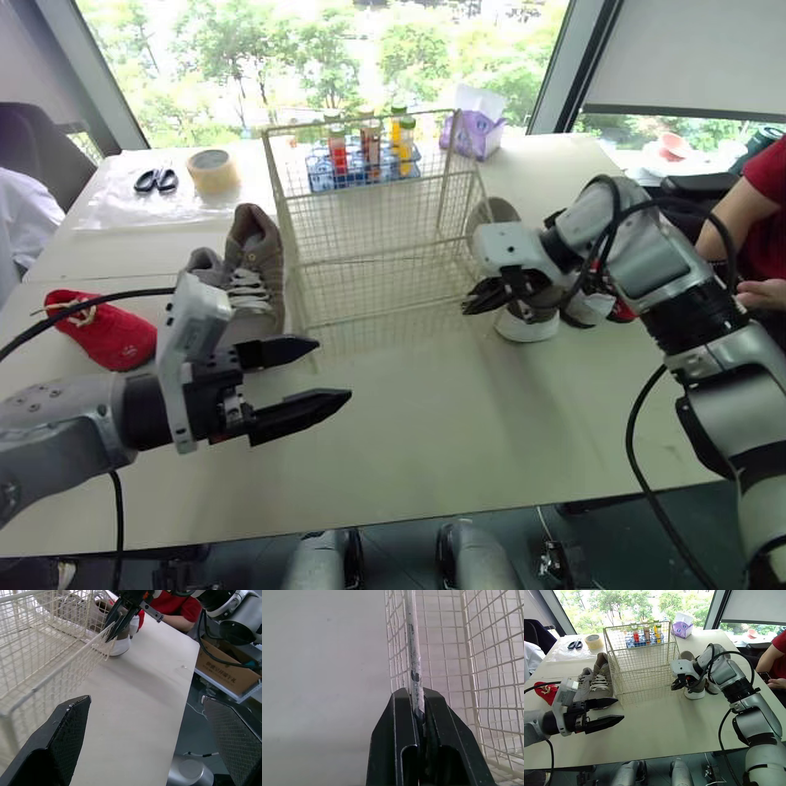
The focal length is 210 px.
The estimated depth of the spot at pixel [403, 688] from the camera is 82 mm.
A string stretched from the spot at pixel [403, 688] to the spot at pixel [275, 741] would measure 140 mm.
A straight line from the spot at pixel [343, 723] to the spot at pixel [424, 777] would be 121 mm long.
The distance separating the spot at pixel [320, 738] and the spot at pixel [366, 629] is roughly 102 mm.
